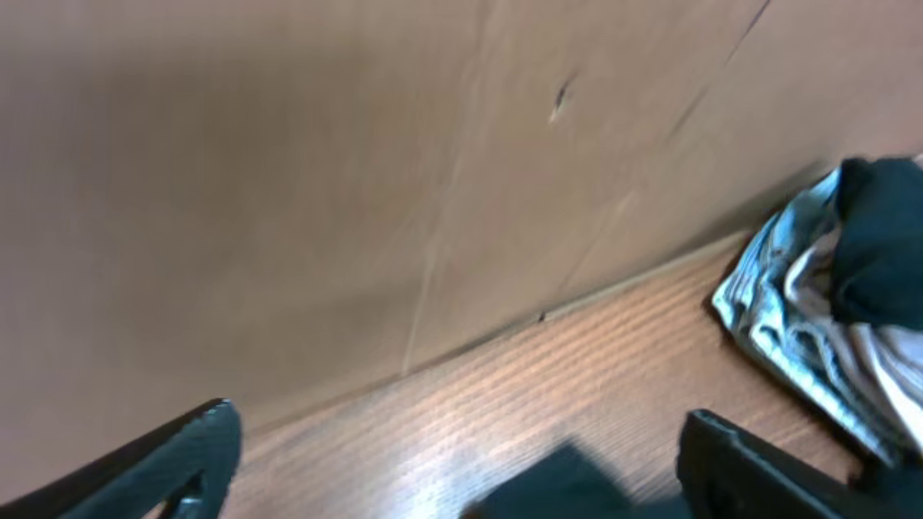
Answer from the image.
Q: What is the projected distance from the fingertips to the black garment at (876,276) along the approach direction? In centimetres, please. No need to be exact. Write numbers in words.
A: Twenty centimetres
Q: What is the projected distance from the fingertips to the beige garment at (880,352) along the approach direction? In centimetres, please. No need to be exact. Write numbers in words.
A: Eighteen centimetres
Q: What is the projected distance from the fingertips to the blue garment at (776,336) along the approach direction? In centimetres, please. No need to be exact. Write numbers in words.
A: Twenty-three centimetres
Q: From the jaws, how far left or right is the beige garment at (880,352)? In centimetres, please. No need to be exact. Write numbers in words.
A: Twenty-eight centimetres to the right
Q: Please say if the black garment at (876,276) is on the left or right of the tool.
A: Right
